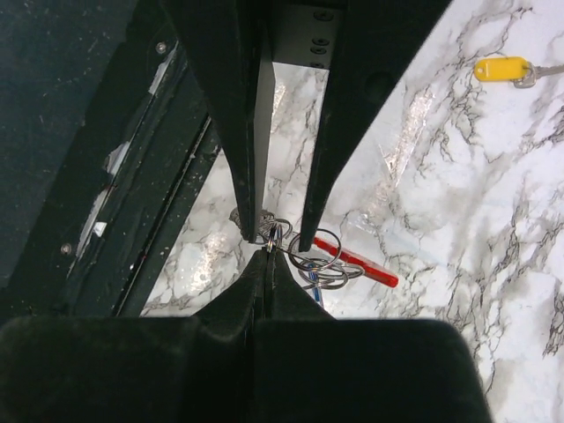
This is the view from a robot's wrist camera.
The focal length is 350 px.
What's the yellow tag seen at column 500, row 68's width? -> 23 mm
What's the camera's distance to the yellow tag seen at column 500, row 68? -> 337 mm
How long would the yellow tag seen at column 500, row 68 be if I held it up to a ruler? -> 50 mm
